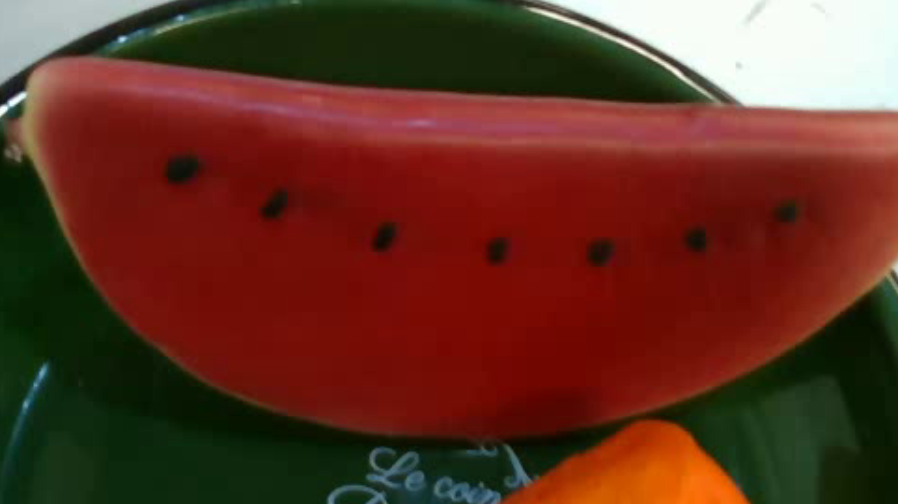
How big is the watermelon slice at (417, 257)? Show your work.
Real size: about 13.7 cm
Opposite edges: (66, 233), (869, 288)
Apparent size = sqrt((869 - 66)^2 + (288 - 233)^2) = 805 px
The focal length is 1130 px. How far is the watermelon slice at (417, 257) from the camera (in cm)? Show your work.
Depth = focal length * real size / apparent size = 1130 * 13.7 / 805 = 19.2 cm
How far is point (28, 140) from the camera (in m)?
0.164
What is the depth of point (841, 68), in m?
0.277
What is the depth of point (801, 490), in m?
0.243
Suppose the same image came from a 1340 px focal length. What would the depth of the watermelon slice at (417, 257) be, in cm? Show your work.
Depth = focal length * real size / apparent size = 1340 * 13.7 / 805 = 22.8 cm
